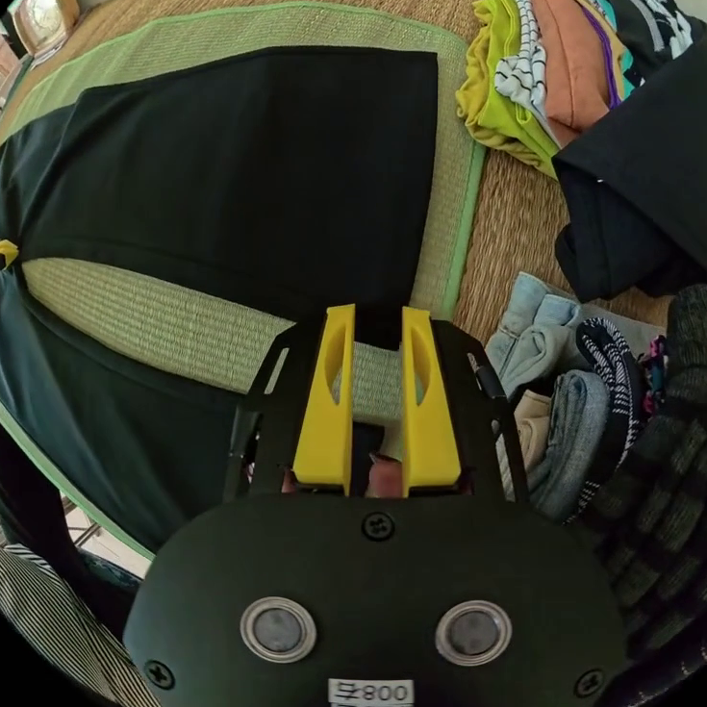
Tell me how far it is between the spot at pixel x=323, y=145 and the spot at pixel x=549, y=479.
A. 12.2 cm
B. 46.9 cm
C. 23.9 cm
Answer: C. 23.9 cm
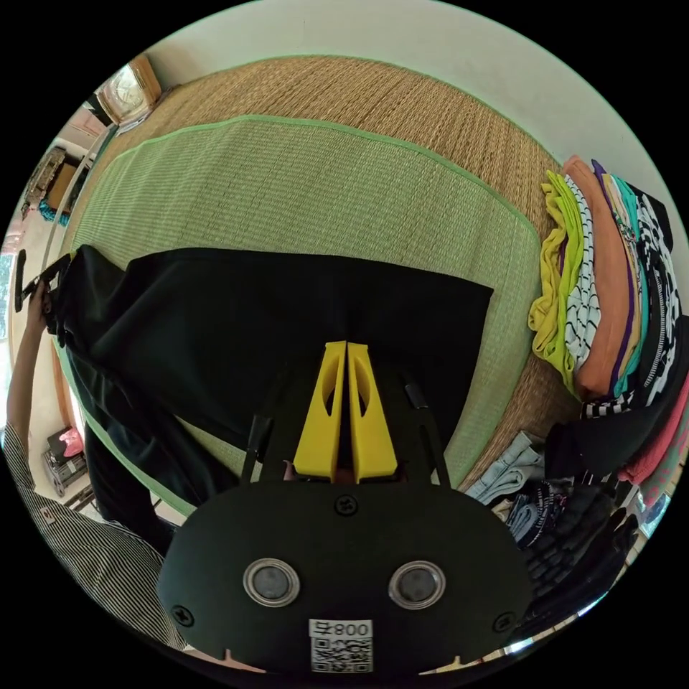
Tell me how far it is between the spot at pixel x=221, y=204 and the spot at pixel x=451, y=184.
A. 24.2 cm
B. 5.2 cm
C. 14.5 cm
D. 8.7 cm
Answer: A. 24.2 cm
